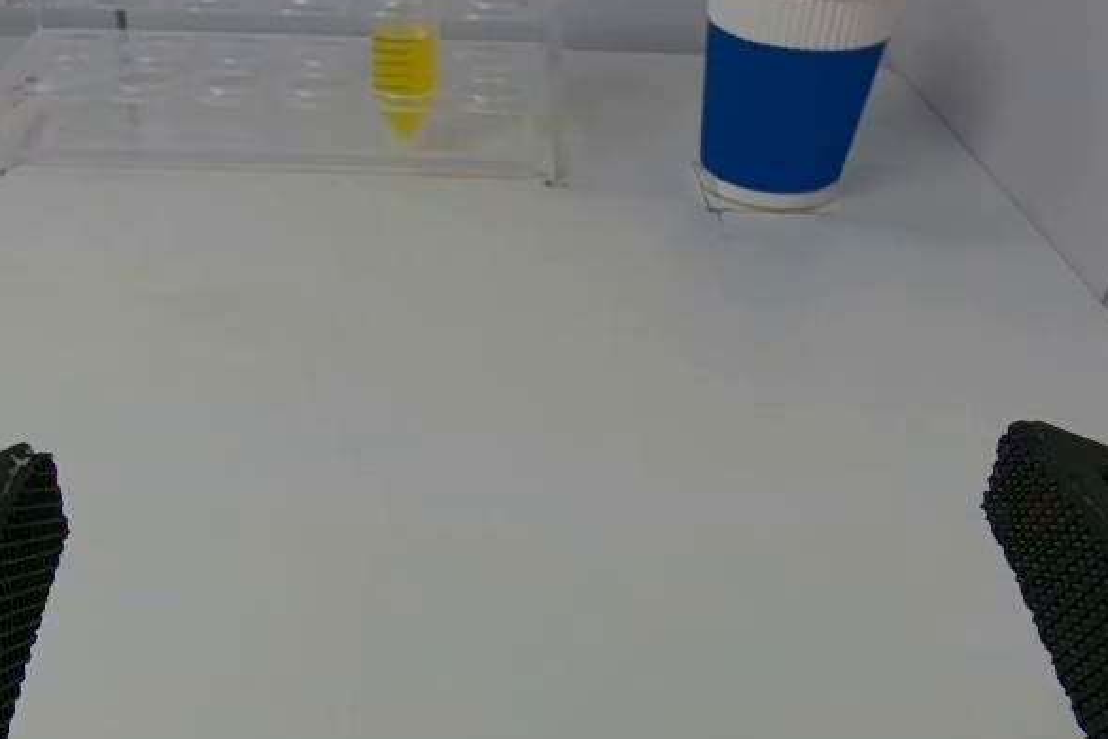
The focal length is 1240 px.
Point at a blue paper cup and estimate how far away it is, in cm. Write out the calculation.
Pixel: (795, 33)
Edge pixels: (705, 68), (872, 77)
Apparent size = √((872 - 705)² + (77 - 68)²) = 167 px
Physical size ≈ 6.3 cm
Depth = focal length × physical size / apparent size = 1240 × 6.3 / 167 = 46.8 cm
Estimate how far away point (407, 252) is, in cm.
46.5
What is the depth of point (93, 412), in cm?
37.4
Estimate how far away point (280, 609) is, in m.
0.308
